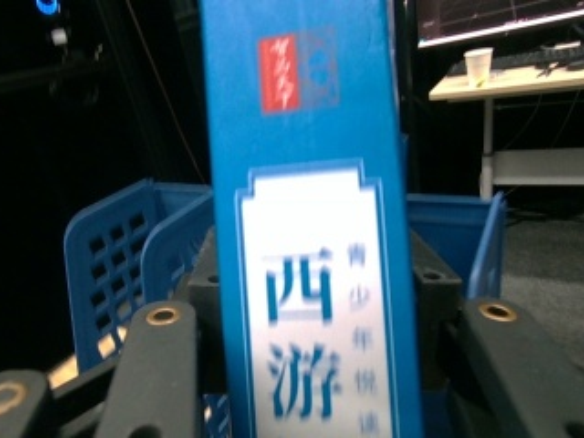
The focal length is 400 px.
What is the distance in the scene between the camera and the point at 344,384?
70 millimetres

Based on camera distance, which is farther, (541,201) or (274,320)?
(541,201)

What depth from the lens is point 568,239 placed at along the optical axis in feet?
5.76

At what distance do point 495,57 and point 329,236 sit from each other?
67.39 inches

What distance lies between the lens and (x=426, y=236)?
220 millimetres

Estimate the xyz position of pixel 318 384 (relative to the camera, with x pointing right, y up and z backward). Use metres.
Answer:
(0.005, -0.029, -0.070)

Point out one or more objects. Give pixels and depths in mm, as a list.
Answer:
- holder [121,247]: 300 mm
- paper cup [479,66]: 1257 mm
- desk [517,83]: 1222 mm

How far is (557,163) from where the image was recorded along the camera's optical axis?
5.436ft

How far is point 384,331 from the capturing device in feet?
0.23

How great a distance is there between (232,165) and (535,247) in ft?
6.53

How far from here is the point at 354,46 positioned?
6.8 cm

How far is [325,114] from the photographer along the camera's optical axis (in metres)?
0.07

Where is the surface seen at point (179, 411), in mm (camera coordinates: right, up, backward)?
(-15, -25, -51)

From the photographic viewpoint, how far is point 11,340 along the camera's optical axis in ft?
3.89

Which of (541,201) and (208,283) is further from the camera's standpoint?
(541,201)

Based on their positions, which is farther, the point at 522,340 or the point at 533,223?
the point at 533,223

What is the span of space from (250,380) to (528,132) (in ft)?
6.78

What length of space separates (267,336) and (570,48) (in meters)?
1.68
